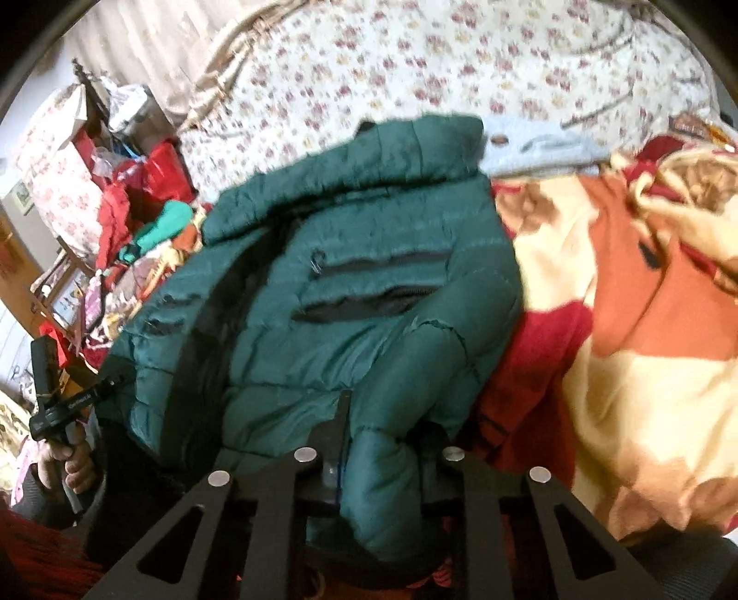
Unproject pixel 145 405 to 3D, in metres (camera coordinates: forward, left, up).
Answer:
(0.221, 0.237, -0.082)

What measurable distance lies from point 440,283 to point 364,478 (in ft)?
0.429

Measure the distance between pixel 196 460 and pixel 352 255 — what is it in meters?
0.211

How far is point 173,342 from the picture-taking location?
0.799 feet

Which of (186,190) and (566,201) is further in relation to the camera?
(186,190)

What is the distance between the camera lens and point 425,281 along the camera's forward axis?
17.8 centimetres

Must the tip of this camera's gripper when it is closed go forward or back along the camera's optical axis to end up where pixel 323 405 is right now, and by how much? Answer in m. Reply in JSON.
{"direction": "forward", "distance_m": 0.026}

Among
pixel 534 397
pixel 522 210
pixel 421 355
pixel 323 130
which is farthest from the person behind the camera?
pixel 323 130

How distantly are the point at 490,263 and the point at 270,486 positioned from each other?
0.507ft

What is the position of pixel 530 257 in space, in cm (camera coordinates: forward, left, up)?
(17.3, -11.1, 4.8)

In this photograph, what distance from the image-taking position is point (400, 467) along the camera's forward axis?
75 mm

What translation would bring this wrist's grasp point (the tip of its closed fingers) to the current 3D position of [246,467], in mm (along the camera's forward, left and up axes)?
(26, 83, -54)

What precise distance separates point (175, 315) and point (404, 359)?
1.021 feet

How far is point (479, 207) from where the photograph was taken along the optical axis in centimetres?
20.4

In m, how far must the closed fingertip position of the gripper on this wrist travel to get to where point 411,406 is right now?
0.044

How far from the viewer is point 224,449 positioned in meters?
0.169

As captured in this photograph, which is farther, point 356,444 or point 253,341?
point 253,341

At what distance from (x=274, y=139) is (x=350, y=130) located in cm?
22.8

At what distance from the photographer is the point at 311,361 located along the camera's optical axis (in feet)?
0.556

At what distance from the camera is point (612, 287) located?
0.437 feet

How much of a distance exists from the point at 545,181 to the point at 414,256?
8.89 inches

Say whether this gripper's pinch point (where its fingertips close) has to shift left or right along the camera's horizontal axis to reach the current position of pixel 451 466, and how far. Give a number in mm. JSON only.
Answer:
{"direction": "right", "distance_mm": 22}

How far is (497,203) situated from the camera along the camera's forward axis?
0.249 m

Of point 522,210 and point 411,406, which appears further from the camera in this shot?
point 522,210

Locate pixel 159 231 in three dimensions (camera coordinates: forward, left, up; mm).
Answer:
(566, 559, 252)

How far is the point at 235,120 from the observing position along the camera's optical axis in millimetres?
582

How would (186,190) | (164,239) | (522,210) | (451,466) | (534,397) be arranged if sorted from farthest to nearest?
(186,190), (164,239), (522,210), (534,397), (451,466)
